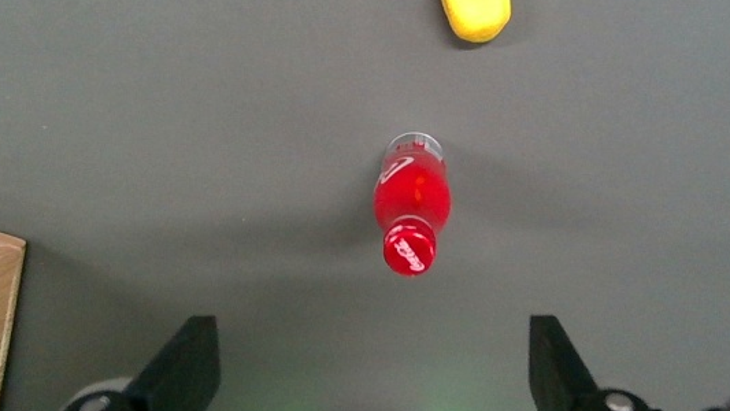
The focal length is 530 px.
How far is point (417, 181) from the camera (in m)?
0.327
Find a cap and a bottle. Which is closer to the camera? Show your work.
Cap: at (411, 240), depth ~ 27.4 cm
Bottle: at (411, 197), depth ~ 31.1 cm
Compare the depths: 27.4 < 31.1
Closer: cap
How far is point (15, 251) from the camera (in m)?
0.464
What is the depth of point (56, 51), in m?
0.440
